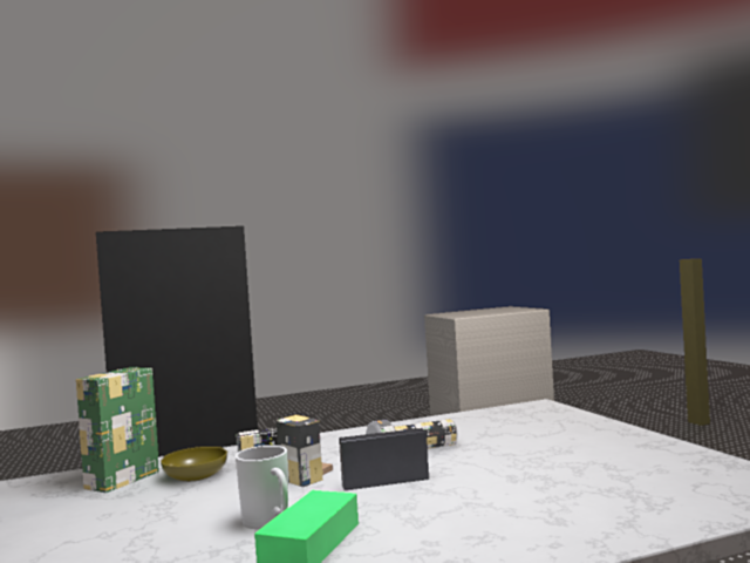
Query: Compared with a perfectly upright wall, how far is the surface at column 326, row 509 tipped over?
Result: Roughly 89 deg.
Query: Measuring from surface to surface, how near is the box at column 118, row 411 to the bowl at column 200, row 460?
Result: Roughly 3.0 cm.
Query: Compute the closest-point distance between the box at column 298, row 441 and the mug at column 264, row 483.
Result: Roughly 10.1 cm.
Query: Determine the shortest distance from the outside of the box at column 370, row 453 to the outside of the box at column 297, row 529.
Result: Roughly 12.4 cm.
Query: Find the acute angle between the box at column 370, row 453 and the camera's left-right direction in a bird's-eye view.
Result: Roughly 11 deg.
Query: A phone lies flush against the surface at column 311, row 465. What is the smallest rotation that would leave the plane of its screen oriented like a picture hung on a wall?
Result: Roughly 0 deg.
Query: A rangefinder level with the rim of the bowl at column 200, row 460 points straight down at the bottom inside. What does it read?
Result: Roughly 3.5 cm.
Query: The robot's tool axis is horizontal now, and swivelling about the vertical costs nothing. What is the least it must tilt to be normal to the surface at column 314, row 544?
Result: Roughly 0 deg.
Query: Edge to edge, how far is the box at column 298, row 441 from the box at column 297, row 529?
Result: Roughly 15.1 cm.
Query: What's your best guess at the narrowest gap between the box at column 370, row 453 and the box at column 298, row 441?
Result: Roughly 4.9 cm.
